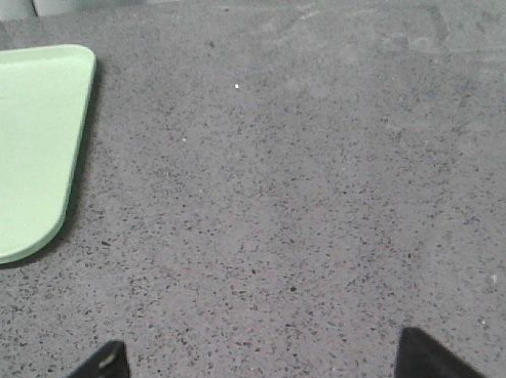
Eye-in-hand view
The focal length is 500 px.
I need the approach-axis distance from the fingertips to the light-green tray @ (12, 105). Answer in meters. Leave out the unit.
0.347
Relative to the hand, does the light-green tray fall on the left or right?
left
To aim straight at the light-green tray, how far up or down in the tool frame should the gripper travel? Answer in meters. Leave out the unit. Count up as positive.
+0.021
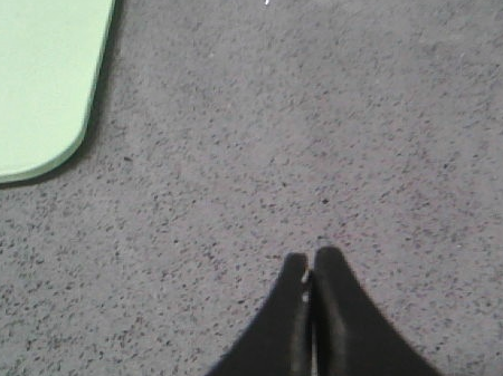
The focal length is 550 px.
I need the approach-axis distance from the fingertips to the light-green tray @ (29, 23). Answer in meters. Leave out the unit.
0.354
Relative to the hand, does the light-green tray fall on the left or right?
left
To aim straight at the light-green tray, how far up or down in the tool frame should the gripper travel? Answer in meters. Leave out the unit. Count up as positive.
+0.003
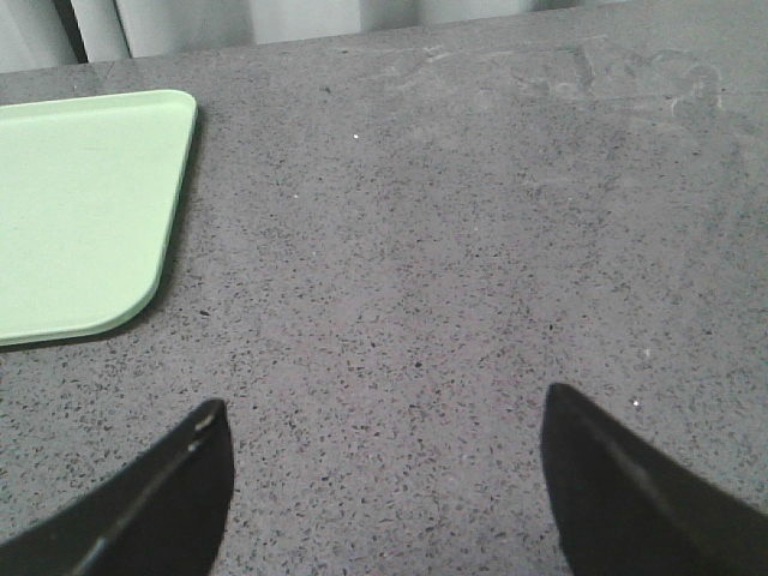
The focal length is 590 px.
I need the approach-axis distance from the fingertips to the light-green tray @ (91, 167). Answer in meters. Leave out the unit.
0.340
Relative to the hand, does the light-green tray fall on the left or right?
left
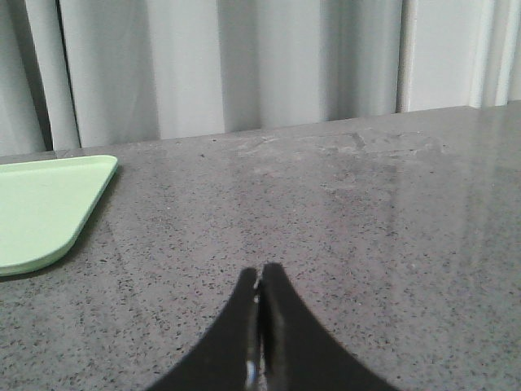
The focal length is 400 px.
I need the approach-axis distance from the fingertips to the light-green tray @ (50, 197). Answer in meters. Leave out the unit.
0.310
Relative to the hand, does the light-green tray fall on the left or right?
left
